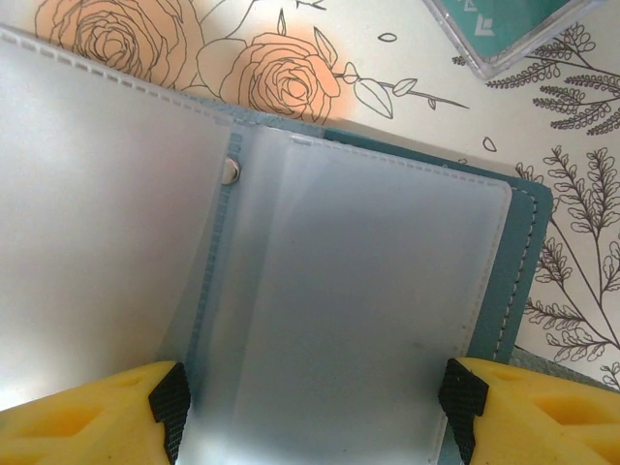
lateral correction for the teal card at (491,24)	right
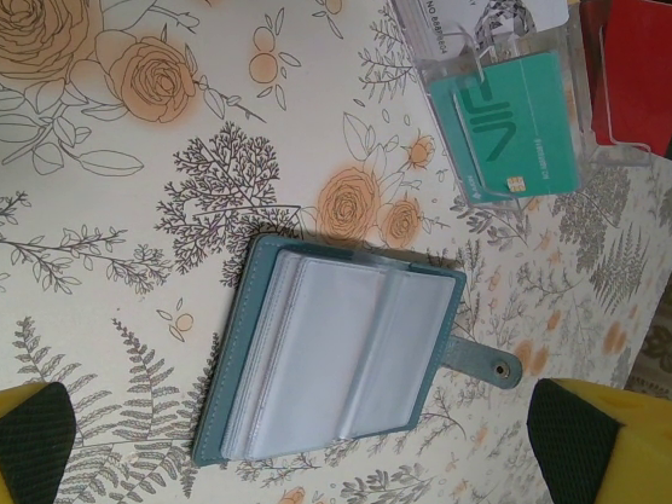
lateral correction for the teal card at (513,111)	right
